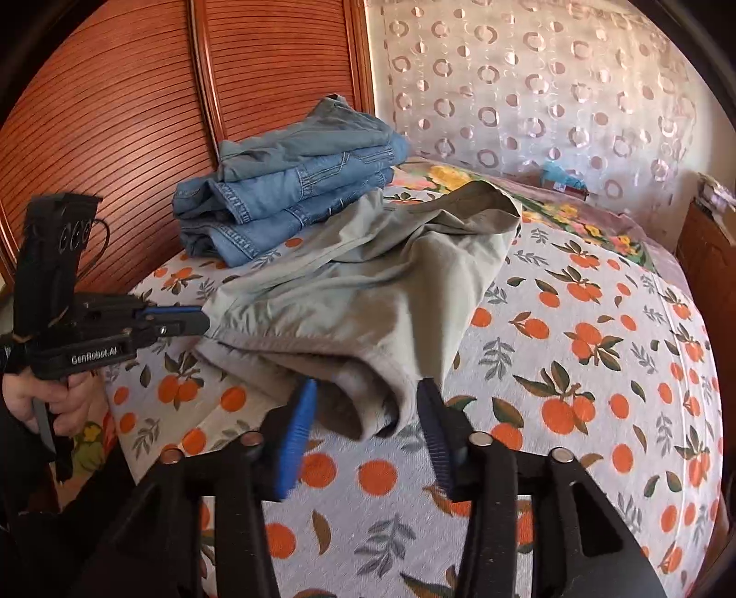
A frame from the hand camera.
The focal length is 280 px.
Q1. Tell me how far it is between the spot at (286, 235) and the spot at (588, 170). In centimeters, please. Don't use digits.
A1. one hundred ninety-two centimetres

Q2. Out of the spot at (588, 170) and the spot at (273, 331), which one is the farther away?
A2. the spot at (588, 170)

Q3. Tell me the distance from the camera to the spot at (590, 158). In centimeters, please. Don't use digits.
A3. one hundred eighteen centimetres

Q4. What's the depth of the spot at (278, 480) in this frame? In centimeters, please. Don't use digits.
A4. six centimetres

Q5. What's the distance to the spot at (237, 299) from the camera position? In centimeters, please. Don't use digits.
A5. twenty centimetres

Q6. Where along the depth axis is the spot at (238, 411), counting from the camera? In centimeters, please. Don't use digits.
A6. fourteen centimetres

